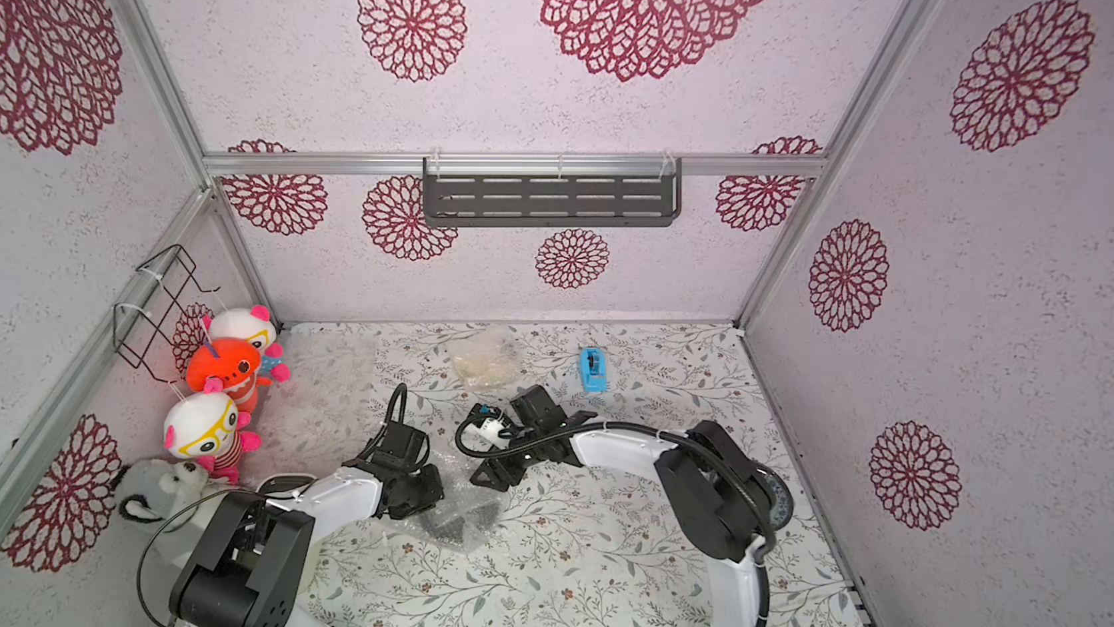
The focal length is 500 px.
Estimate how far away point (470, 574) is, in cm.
85.8
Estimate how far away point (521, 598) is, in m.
0.835
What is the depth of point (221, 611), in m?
0.444
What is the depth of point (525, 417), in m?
0.810
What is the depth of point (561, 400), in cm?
110.1
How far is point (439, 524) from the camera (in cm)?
88.3
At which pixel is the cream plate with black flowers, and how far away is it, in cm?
(483, 357), 111.7 cm
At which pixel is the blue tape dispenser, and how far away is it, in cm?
(594, 363), 110.7 cm
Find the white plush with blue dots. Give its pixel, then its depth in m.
(254, 325), 0.959 m
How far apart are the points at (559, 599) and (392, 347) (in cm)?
67.1
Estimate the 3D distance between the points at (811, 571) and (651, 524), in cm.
27.5
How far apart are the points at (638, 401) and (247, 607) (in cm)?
85.6
